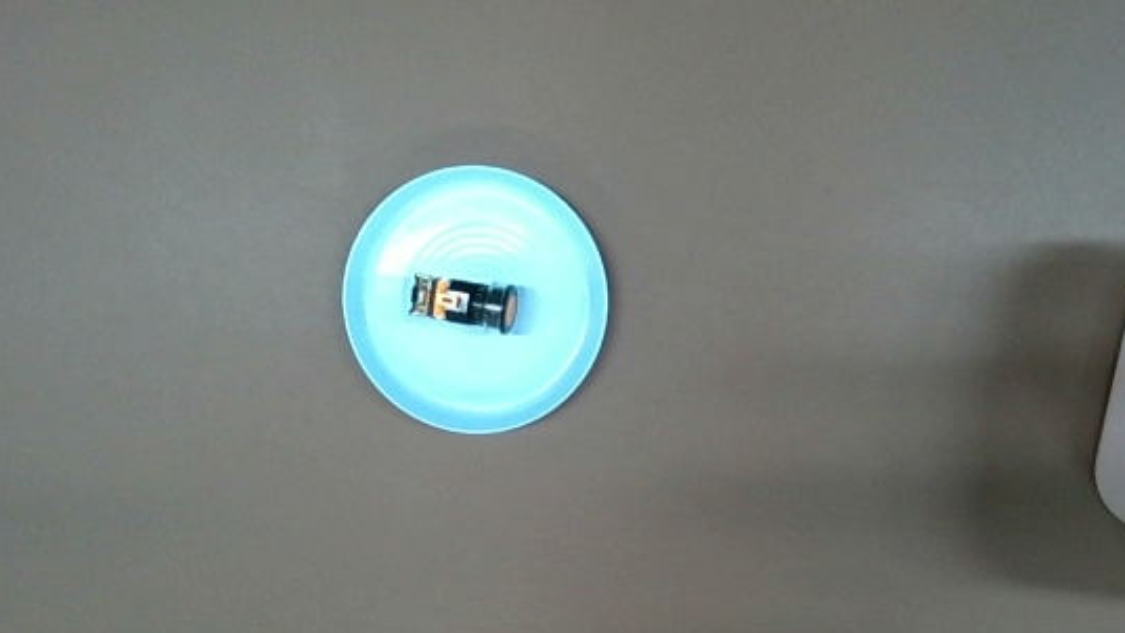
**Let's figure out how wide the light blue plate seen at (468, 223) is. [mm] Leave out the unit.**
186

